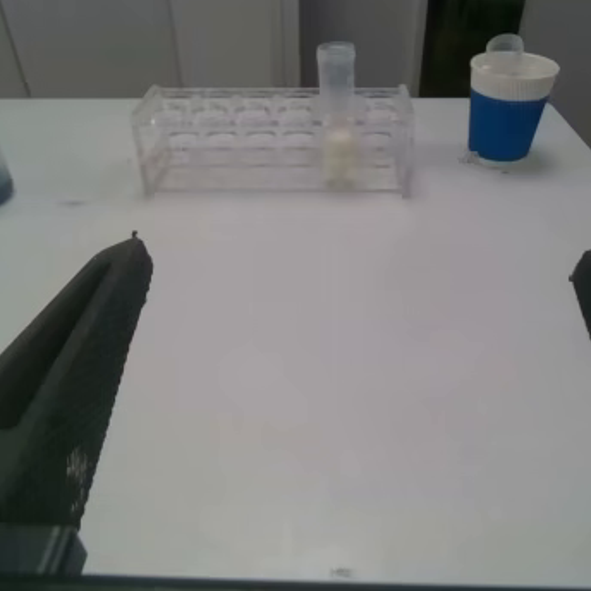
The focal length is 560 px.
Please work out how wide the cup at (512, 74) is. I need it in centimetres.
6.6 cm
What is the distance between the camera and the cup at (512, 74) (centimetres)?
It's roughly 50.1 cm from the lens.
